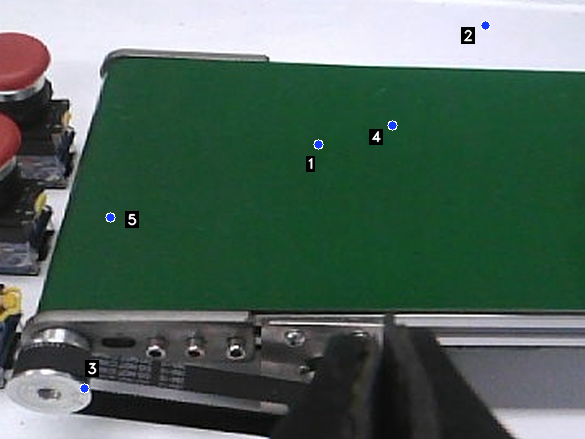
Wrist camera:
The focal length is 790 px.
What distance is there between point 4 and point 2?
21.3cm
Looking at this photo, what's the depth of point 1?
35.4cm
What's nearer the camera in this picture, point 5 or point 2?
point 5
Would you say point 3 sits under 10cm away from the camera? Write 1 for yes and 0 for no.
0
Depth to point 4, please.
36.2cm
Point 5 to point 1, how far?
9.4cm
